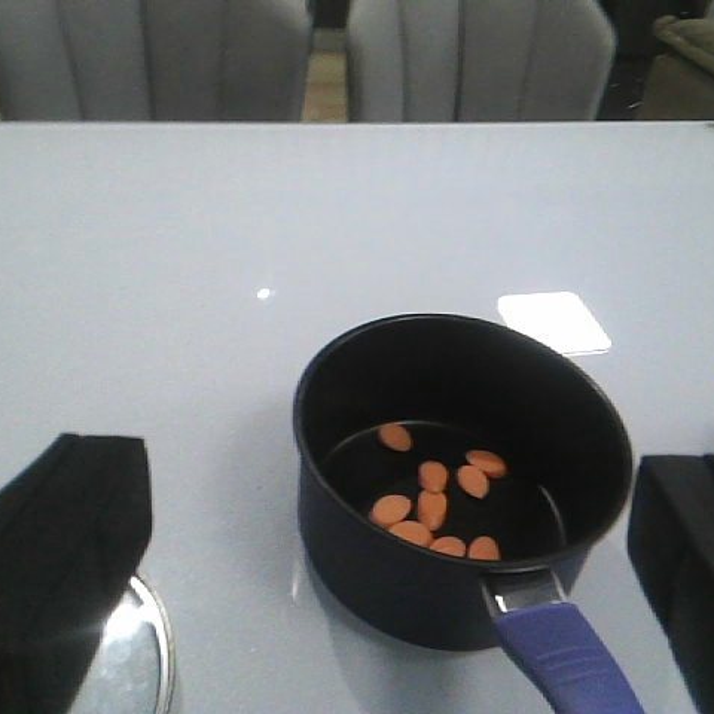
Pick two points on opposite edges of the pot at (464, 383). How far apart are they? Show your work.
Physical size ~ 17.4 cm
Edges: (458, 315), (469, 648)
Size in pixels = sqrt((469 - 458)**2 + (648 - 315)**2) = 333 px
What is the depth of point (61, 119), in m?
1.122
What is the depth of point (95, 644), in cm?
8.3
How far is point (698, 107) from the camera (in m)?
1.637
